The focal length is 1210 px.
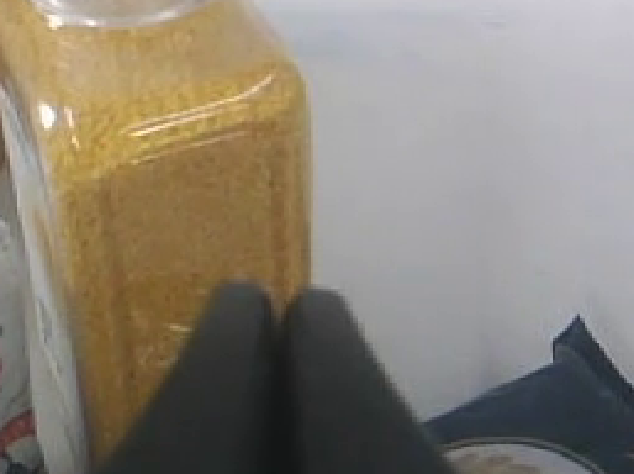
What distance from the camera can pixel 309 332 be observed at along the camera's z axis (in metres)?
0.103

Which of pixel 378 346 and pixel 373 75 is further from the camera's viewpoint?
pixel 373 75

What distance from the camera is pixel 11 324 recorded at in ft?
0.834

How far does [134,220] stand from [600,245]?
22.2cm

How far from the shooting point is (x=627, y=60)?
0.457 meters

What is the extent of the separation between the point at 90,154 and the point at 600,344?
0.205m

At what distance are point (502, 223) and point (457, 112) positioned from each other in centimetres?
6.3

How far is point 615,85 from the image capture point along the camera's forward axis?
1.457 ft

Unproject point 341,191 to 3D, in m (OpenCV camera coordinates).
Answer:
(0.008, -0.015, 0.406)

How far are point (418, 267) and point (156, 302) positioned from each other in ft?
0.608

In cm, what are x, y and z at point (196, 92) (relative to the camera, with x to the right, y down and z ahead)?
(-1.9, -2.3, 19.0)

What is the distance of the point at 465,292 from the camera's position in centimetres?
36.6

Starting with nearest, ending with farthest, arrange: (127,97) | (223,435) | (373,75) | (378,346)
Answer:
(223,435) < (127,97) < (378,346) < (373,75)

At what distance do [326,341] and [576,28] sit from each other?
398 millimetres

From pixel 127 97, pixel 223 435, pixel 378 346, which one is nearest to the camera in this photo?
pixel 223 435

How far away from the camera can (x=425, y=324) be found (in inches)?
14.04

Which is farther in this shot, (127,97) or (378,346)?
(378,346)

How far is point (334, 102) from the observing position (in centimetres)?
44.4

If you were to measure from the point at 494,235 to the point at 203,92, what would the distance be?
209 mm

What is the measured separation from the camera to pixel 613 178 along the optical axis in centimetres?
40.3

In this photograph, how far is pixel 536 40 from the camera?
47.0cm

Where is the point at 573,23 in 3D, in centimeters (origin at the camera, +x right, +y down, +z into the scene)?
(10.2, -8.4, 47.8)
